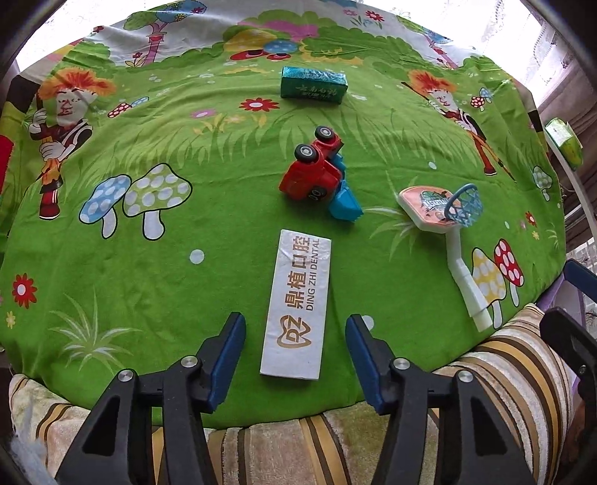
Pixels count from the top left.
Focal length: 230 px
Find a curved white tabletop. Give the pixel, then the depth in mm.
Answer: I can't find the curved white tabletop in this picture.
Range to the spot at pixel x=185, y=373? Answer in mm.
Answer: I'd say 67 millimetres.
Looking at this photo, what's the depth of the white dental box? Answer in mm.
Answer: 116 millimetres or so.
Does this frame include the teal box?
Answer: Yes
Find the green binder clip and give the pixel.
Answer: I can't answer that: there isn't a green binder clip in the photo.
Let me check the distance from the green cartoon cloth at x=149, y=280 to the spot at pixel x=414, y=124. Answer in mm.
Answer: That's roughly 313 millimetres.
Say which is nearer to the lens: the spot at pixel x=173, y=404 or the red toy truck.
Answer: Should be the spot at pixel x=173, y=404.
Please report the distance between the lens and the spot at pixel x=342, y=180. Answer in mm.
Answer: 148 millimetres from the camera.
